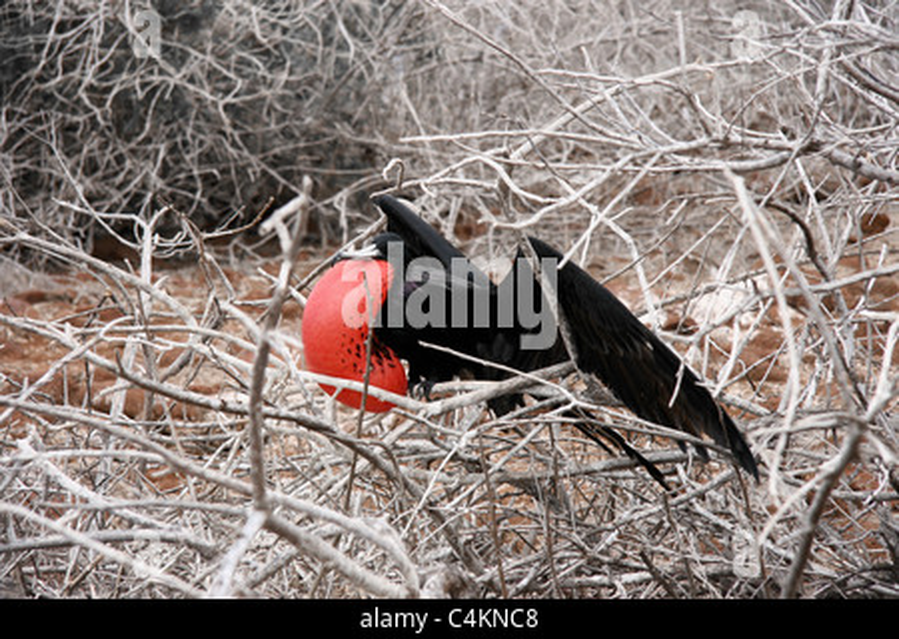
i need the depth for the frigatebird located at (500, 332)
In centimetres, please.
258
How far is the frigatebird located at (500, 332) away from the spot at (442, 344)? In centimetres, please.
10
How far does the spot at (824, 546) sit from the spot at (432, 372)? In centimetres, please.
70
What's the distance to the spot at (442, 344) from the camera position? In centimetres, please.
259
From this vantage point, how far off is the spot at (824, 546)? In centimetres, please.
235
